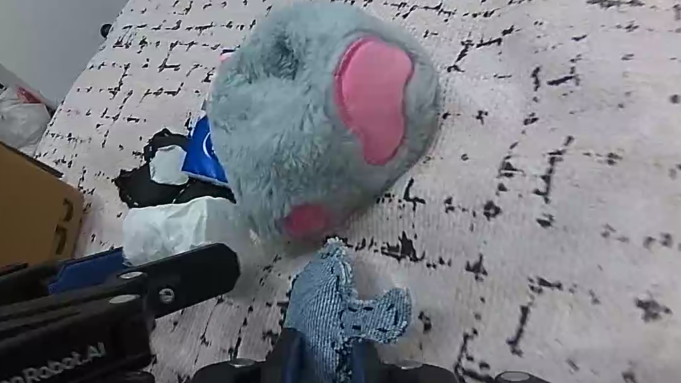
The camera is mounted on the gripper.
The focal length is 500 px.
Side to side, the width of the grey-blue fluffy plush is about 9 centimetres.
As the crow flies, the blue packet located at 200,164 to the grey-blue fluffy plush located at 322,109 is 11 centimetres.
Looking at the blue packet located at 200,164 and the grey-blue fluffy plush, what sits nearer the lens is the grey-blue fluffy plush.
